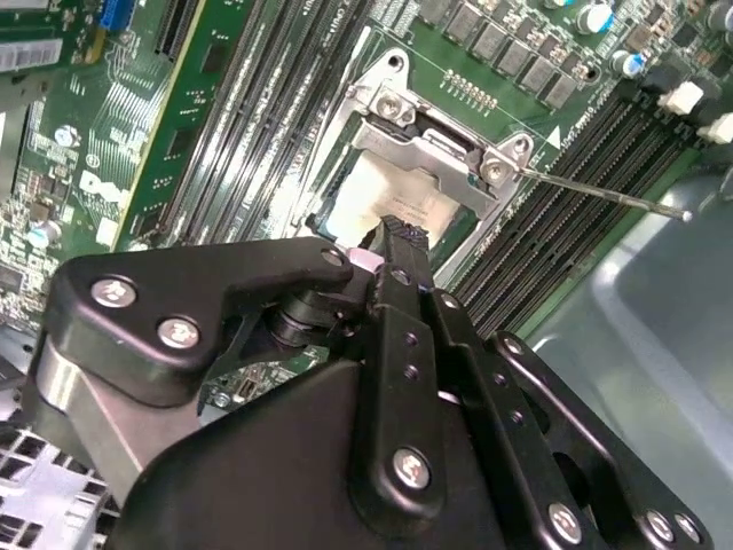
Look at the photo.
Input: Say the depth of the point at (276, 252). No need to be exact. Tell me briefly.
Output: It's roughly 103 millimeters from the lens.
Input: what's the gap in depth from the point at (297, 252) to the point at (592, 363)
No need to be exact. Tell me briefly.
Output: Close to 72 millimeters.
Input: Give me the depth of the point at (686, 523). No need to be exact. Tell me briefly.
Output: It's roughly 83 millimeters from the lens.
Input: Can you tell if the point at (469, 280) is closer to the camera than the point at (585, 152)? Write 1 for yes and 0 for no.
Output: 0
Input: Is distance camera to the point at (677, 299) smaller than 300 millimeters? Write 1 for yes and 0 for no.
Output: 1
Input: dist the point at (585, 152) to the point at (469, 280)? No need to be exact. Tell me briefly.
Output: It's about 68 millimeters.
